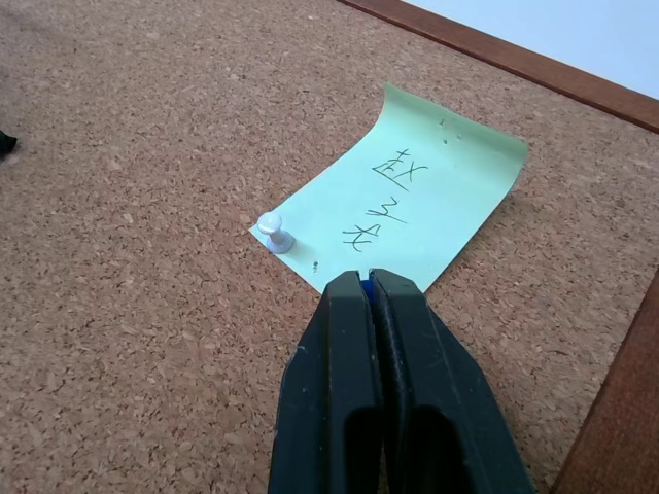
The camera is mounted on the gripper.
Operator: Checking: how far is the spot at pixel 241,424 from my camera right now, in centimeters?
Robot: 9.1 centimeters
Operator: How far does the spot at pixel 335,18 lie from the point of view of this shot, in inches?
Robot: 7.7 inches
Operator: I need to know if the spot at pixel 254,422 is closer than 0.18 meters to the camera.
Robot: yes
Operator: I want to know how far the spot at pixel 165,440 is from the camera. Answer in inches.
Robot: 3.5 inches
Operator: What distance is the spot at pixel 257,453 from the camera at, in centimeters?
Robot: 8.8 centimeters
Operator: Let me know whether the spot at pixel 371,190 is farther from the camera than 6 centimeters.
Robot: yes
